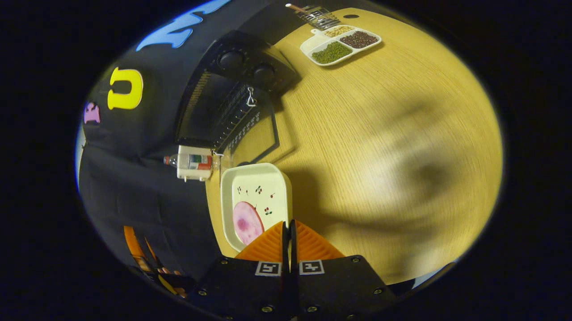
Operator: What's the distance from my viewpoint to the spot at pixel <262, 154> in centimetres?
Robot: 22.4 cm.
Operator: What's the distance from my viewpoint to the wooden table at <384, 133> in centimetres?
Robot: 13.8 cm.
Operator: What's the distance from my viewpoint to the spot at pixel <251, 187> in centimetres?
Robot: 20.7 cm.
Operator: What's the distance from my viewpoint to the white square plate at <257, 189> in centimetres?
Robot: 19.7 cm.
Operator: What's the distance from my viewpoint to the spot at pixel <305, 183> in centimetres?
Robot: 21.9 cm.
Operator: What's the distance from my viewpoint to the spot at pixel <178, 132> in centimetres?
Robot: 26.9 cm.
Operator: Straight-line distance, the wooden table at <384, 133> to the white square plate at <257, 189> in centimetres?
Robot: 18.8 cm.
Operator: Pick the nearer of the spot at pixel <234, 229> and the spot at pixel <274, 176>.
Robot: The spot at pixel <274, 176>.
